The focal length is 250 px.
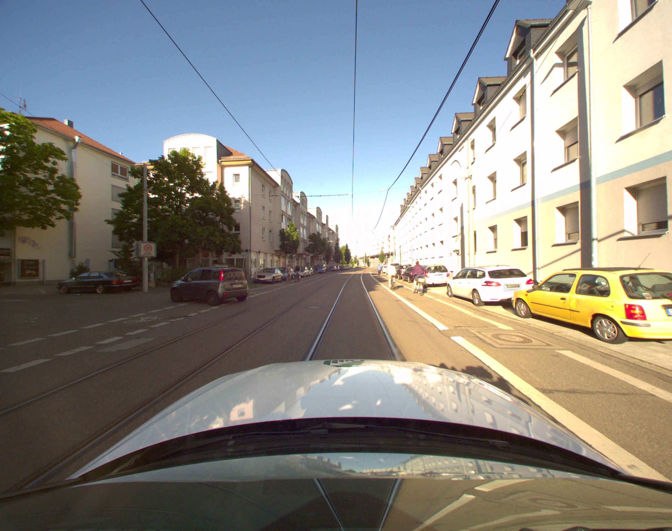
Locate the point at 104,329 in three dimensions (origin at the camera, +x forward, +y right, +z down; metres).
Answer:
(6.36, -5.98, 1.63)

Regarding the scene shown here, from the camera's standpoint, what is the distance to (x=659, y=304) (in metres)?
4.35

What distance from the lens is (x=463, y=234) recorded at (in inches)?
748

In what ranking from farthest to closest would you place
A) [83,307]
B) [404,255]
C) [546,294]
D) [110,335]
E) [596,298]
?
1. [404,255]
2. [83,307]
3. [546,294]
4. [110,335]
5. [596,298]

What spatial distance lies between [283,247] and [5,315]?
25999 millimetres

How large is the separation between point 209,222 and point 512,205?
21.0 metres

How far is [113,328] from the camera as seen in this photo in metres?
6.44

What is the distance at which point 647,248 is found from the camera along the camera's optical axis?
705cm

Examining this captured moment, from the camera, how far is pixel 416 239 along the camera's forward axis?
3454 cm

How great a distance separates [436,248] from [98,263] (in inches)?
1440

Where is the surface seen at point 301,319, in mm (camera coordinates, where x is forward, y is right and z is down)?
(7170, -1129, 1562)

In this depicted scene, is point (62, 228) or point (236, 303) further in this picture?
point (62, 228)

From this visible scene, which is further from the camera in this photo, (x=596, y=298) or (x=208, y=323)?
(x=208, y=323)

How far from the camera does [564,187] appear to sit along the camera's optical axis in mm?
9780

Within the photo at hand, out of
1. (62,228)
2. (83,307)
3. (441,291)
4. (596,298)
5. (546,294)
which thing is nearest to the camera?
(596,298)

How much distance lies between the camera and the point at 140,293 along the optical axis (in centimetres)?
1576

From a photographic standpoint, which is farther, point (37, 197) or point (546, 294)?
point (37, 197)

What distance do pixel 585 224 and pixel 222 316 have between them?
12.8 m

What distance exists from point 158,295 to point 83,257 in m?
21.1

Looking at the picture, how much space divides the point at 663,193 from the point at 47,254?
40.0 metres

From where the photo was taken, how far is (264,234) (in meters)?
32.2

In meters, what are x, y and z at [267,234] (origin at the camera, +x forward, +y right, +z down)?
(33.15, -9.60, -3.82)

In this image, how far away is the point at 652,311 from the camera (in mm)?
4340
